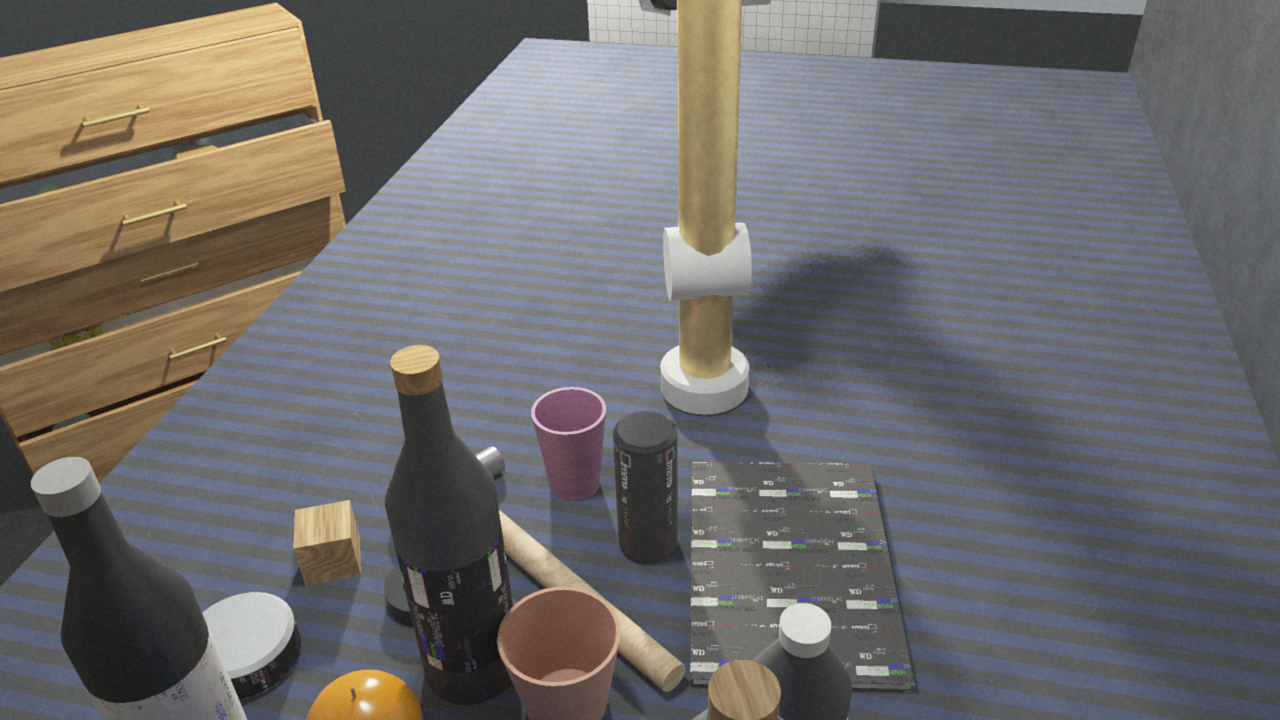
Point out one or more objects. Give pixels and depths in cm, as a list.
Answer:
- cup (571,449): 91.8 cm
- can (254,640): 80.0 cm

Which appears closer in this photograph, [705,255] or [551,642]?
[551,642]

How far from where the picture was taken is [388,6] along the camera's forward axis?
16.121ft

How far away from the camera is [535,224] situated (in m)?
1.403

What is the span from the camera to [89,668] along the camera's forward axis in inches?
23.77

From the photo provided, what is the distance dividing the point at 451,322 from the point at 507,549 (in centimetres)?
39.6

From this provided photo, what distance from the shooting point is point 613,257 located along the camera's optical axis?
132.7 centimetres

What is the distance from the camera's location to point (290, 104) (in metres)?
2.128

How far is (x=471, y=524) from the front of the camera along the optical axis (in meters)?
0.688

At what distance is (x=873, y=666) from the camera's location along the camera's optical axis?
2.613 ft

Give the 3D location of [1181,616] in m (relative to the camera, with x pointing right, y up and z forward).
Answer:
(0.442, -0.209, 0.840)

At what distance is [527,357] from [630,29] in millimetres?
1086

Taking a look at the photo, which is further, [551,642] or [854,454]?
[854,454]

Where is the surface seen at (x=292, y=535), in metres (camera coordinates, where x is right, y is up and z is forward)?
(-0.317, -0.160, 0.940)

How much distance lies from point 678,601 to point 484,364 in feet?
1.311

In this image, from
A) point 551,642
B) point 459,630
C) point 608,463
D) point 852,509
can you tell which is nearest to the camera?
point 459,630

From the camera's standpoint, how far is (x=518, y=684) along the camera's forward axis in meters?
0.725

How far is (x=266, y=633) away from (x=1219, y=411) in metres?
0.930
